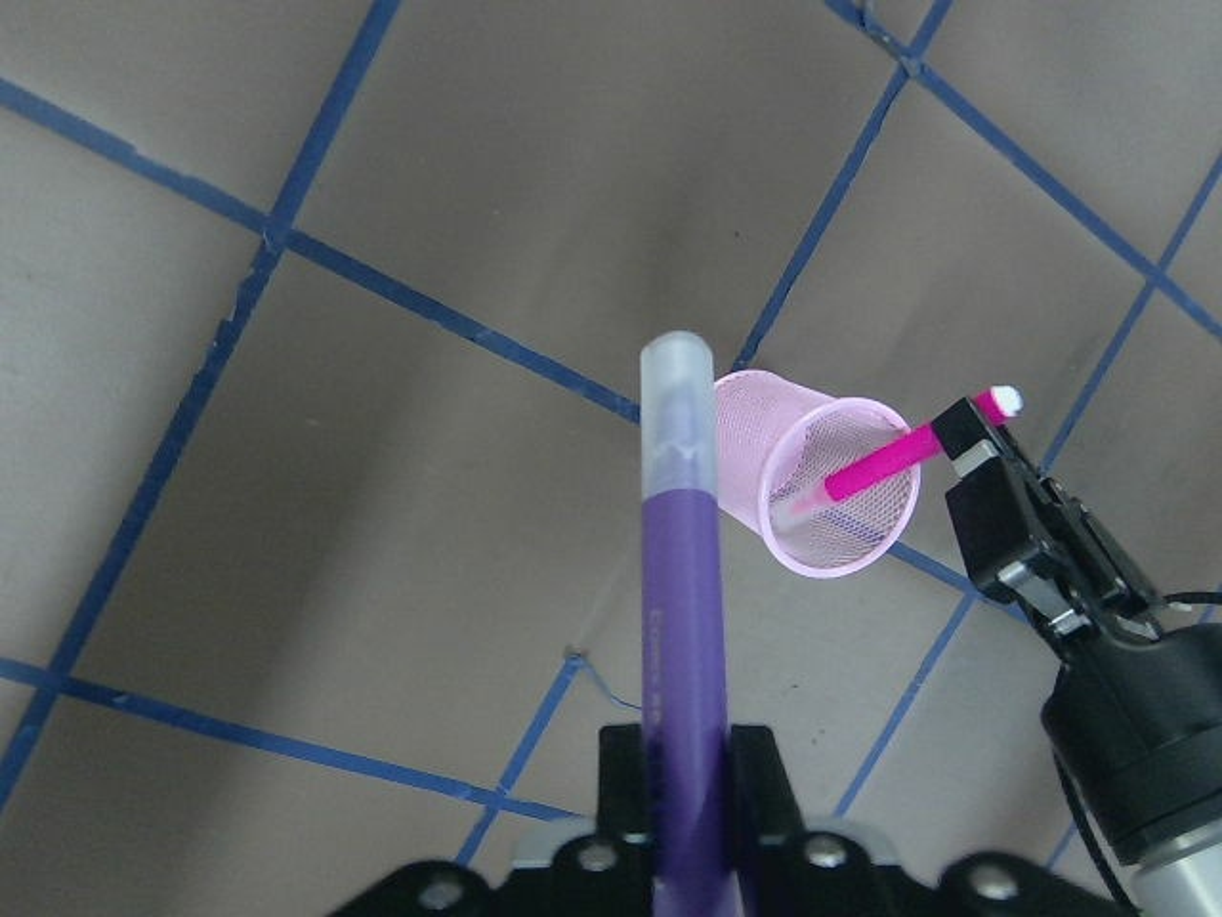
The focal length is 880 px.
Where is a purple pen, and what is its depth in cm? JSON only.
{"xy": [680, 553], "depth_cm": 16.6}
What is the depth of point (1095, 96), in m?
0.532
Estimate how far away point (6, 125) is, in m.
0.349
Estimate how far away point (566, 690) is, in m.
0.531
